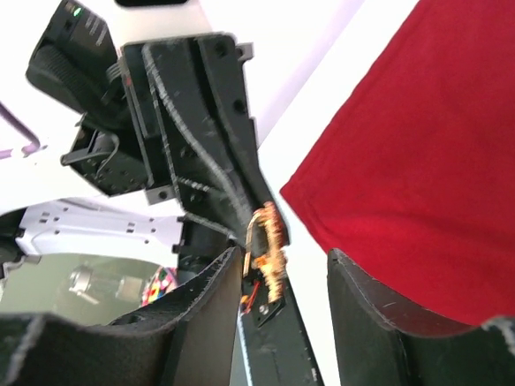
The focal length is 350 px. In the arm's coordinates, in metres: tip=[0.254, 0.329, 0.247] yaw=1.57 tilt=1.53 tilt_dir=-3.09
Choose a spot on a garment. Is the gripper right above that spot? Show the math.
Garment: at (433, 178)
Where the gripper would land: (503, 342)
Error right in the picture ≈ -0.009 m
Error up in the picture ≈ 0.171 m
Picture right, in the arm's axes = (cos(yaw), sin(yaw)) = (cos(1.57), sin(1.57)) = (0.001, 1.000)
Picture up, in the arm's axes = (-sin(yaw), cos(yaw)) = (-1.000, 0.001)
Move = error right × picture right + error up × picture up = -0.009 × (0.001, 1.000) + 0.171 × (-1.000, 0.001) = (-0.171, -0.009) m
New position = tip + move = (0.254, 0.329) + (-0.171, -0.009) = (0.083, 0.320) m
Length of the move = √((-0.171)² + (-0.009)²) = 0.171 m
Lined up (within 0.02 m)? 0.171 ≥ 0.02, so no
